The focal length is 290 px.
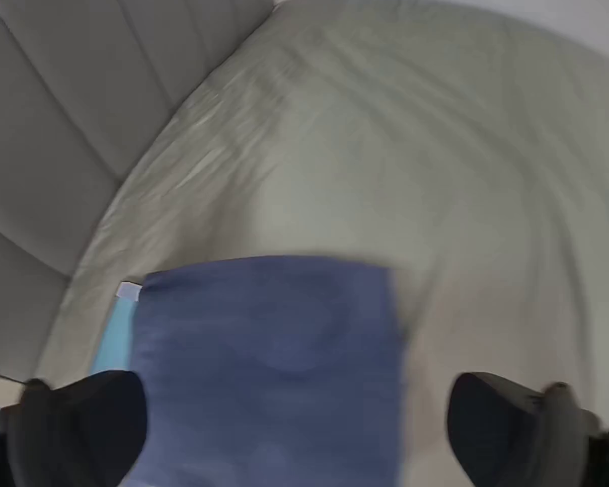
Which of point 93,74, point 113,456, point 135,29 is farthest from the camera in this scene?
point 135,29

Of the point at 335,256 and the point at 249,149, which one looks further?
the point at 249,149

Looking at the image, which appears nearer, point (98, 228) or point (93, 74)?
point (93, 74)

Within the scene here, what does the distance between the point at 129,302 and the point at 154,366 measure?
97mm

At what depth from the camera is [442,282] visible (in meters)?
0.241

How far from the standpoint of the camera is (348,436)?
0.588ft

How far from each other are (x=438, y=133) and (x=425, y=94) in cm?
8.9

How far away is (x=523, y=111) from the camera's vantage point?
32.6 centimetres

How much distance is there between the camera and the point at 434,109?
0.345 m

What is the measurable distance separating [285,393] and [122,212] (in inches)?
12.71

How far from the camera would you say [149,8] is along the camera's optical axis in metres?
0.302

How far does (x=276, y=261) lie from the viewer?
0.260 metres

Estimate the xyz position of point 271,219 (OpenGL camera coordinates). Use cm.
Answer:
(-3.5, 2.5, -30.0)

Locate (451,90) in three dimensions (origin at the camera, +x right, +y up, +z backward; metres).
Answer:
(0.227, 0.235, -0.363)

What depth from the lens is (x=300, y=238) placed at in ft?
0.933

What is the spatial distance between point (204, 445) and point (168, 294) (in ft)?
0.443

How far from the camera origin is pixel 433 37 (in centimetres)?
45.6

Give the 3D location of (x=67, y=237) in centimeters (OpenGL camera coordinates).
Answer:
(-30.7, 0.7, -28.8)

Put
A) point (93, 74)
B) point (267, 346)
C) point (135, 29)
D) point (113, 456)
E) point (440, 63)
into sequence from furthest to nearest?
point (440, 63) → point (135, 29) → point (93, 74) → point (267, 346) → point (113, 456)

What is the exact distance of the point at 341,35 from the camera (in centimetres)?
49.4

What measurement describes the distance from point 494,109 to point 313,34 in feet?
1.350

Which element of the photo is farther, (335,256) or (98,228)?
(98,228)
